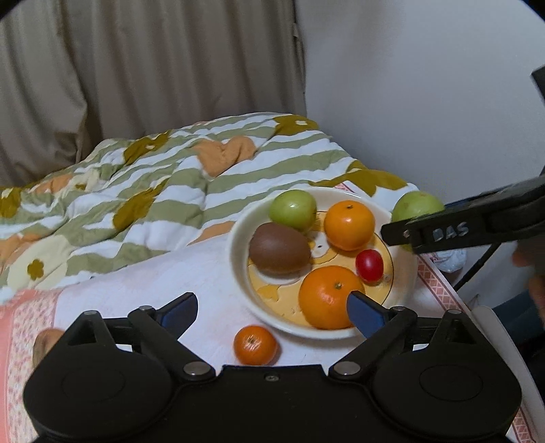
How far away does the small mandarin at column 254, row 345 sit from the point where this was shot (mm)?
192 mm.

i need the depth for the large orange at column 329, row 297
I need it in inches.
8 in.

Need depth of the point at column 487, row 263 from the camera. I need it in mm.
538 mm.

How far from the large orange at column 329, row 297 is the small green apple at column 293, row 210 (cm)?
11 cm.

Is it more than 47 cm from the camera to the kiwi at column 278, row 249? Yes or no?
No.

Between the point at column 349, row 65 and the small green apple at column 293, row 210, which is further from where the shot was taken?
The point at column 349, row 65.

